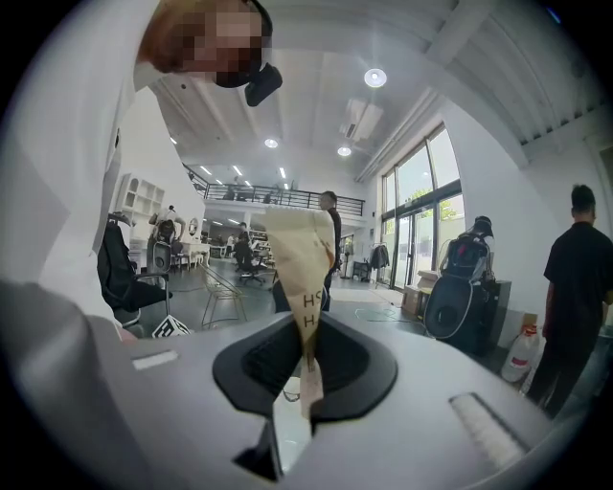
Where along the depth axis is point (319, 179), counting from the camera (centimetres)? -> Around 627.2 cm.
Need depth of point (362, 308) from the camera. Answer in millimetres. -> Around 2514 mm.
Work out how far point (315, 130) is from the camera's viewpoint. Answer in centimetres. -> Around 489.6 cm.
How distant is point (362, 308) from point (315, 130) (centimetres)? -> Around 620.4 cm.
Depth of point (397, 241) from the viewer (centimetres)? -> Around 422.2 cm.
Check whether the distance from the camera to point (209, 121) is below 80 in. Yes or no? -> No.
